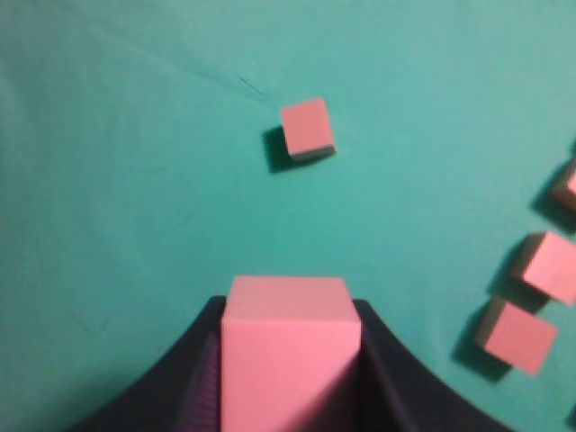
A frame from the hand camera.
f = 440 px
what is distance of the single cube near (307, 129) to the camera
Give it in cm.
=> 29 cm
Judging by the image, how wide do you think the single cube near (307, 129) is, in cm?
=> 3 cm
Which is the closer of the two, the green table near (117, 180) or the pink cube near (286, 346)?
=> The pink cube
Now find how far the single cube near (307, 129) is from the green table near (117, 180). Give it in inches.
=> 6 in
